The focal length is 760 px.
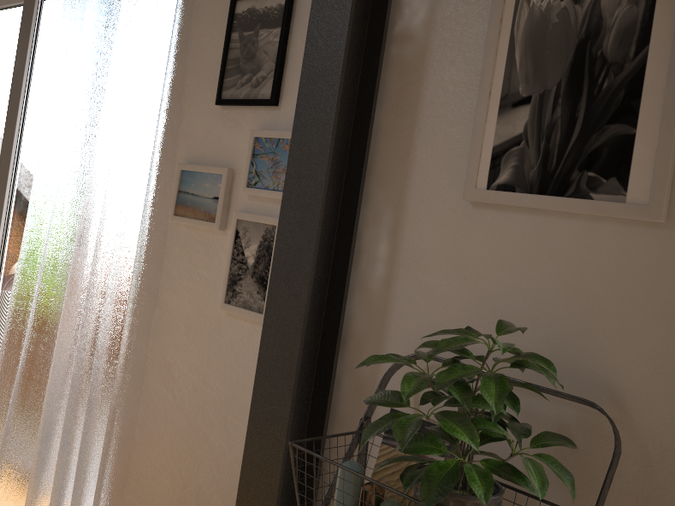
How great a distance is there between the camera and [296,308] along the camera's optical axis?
1.74 metres

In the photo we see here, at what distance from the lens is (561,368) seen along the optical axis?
1.50 m

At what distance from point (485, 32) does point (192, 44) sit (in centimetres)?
107

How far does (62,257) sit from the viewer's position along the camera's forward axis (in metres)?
2.64

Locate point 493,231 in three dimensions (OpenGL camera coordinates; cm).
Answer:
(33, 5, -161)

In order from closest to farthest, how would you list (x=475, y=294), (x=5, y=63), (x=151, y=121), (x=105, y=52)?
(x=475, y=294)
(x=151, y=121)
(x=105, y=52)
(x=5, y=63)

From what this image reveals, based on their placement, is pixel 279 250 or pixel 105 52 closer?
pixel 279 250

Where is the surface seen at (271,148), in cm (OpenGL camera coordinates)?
(-18, 29, -206)

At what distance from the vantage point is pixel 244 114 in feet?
7.14

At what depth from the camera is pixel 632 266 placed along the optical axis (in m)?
1.42

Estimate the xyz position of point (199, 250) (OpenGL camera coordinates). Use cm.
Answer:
(-41, 1, -227)

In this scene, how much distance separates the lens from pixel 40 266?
2.69 metres

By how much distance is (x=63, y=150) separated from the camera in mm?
2624

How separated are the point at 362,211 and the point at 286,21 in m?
0.61

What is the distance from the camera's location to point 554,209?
4.91 ft

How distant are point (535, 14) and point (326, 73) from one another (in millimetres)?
473

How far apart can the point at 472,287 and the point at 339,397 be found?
46 centimetres

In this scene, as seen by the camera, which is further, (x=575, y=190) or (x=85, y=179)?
(x=85, y=179)

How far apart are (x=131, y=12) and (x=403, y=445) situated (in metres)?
1.98

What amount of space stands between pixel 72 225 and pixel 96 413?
664 mm

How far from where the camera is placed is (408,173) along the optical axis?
5.80 feet

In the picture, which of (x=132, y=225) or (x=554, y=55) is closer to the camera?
(x=554, y=55)

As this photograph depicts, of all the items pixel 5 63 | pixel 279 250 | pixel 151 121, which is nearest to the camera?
pixel 279 250
